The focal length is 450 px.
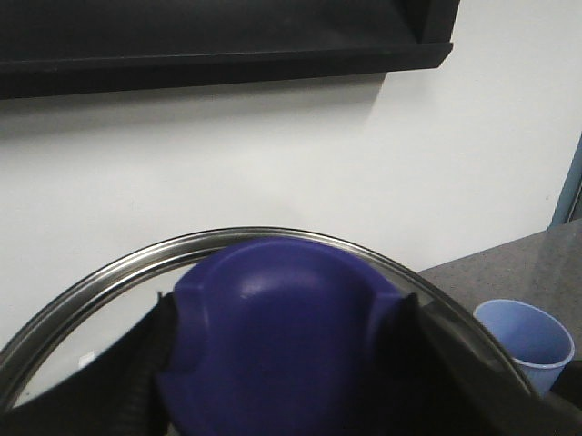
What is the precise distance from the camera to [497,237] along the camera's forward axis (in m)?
0.709

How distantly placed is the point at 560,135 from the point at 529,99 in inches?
4.54

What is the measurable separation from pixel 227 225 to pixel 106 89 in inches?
7.77

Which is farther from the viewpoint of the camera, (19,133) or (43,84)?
(19,133)

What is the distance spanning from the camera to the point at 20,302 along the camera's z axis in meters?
0.378

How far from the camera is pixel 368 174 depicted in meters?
0.512

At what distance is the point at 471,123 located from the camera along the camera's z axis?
1.822ft

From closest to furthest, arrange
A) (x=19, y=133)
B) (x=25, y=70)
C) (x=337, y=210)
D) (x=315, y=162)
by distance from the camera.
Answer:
(x=25, y=70)
(x=19, y=133)
(x=315, y=162)
(x=337, y=210)

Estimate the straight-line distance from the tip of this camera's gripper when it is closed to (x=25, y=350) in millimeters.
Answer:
91

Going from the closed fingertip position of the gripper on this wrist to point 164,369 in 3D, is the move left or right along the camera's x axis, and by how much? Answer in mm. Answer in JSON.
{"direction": "left", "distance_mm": 25}

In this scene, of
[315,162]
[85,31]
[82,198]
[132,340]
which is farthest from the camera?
[315,162]

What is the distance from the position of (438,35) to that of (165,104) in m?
0.236

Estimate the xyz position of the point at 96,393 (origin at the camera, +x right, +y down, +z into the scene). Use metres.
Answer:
(-0.034, 0.033, 0.078)

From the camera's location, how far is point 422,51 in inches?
14.94

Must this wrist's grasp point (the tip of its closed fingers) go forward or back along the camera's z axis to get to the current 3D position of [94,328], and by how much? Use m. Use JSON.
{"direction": "forward", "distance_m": 0.047}

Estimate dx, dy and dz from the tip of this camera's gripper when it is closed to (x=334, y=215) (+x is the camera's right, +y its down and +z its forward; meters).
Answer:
(0.049, -0.015, 0.398)

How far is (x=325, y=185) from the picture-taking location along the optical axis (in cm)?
48.8

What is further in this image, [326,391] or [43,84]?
[43,84]

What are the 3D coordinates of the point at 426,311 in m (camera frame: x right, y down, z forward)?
(0.033, 0.027, 0.109)

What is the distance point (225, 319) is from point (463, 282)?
1.891 ft

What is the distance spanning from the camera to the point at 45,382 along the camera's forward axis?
0.071 metres

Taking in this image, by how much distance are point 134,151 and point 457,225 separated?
1.512 ft

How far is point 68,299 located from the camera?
160 mm

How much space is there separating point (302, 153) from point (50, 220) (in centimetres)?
23.3

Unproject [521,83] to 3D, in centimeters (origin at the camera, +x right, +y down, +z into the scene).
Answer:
(28.7, -14.6, 56.4)

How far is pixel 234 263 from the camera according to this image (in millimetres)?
114

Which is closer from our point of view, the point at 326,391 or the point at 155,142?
the point at 326,391
